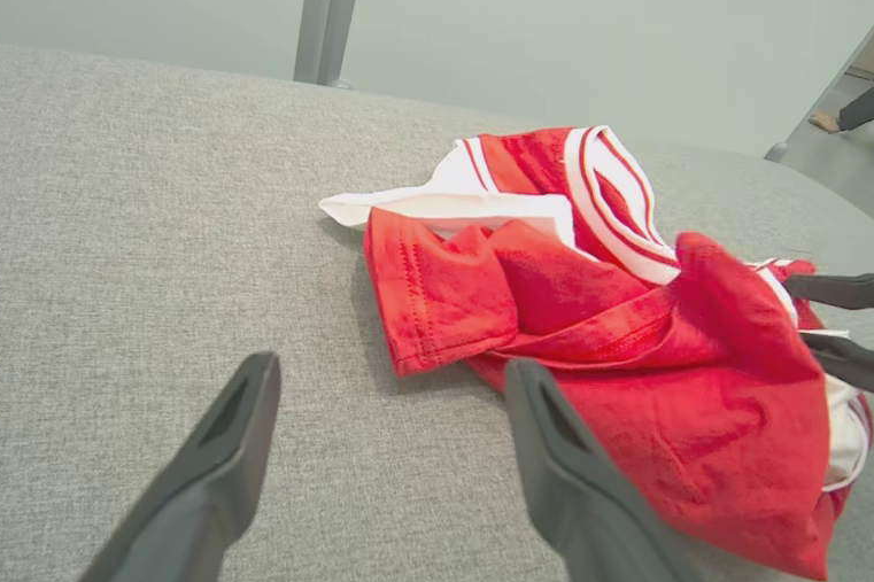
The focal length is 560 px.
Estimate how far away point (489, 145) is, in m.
0.309
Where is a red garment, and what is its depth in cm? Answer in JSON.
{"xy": [682, 365], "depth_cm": 20.9}
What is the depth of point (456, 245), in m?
0.220
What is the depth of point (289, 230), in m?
0.267
